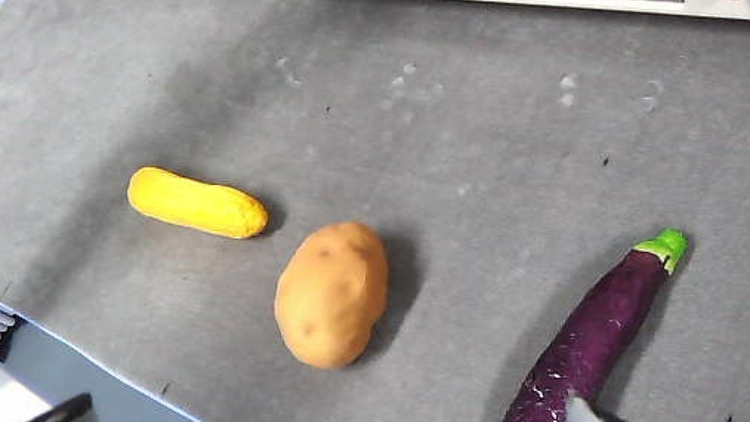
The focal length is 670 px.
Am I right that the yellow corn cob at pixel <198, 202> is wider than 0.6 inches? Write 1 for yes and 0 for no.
1

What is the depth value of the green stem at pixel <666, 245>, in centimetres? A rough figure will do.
approx. 35 centimetres

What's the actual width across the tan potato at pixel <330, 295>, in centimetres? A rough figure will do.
approx. 6 centimetres

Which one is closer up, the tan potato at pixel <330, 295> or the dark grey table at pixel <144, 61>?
the tan potato

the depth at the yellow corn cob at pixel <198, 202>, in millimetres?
approx. 491 millimetres

